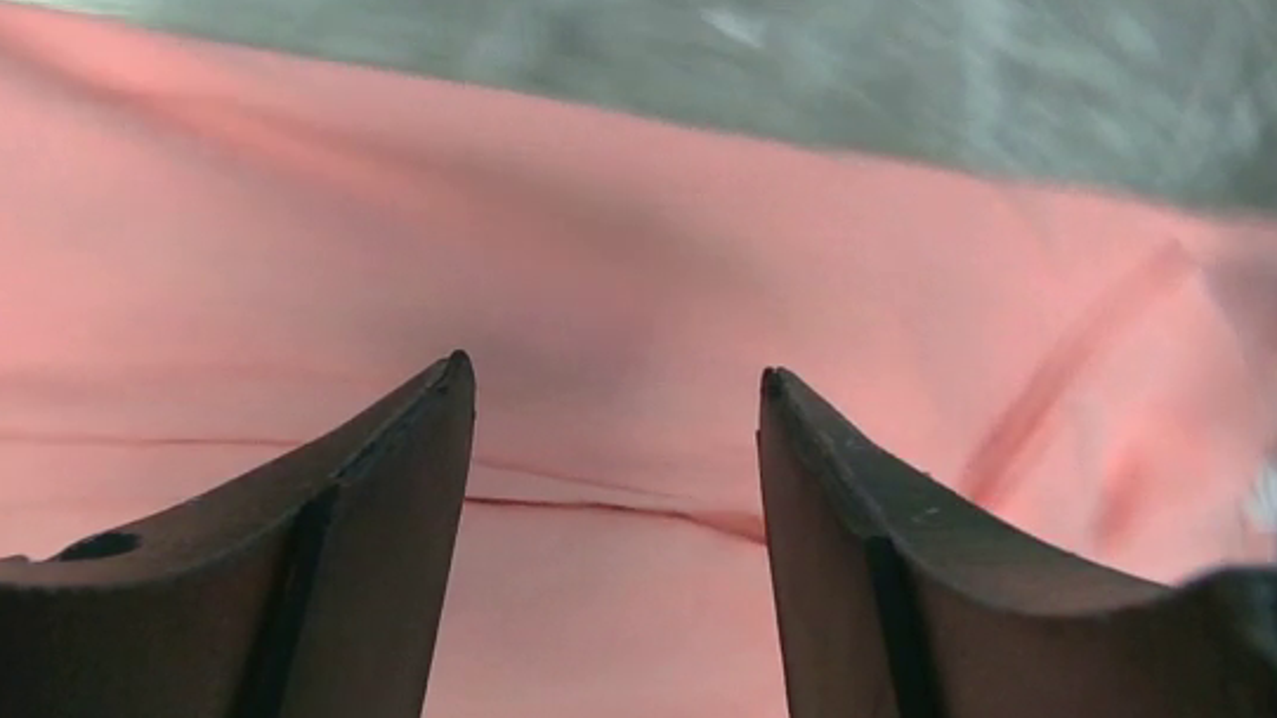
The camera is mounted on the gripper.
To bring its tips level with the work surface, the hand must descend 0.08 m.
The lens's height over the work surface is 0.22 m.
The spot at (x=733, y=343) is 0.00 m above the work surface.
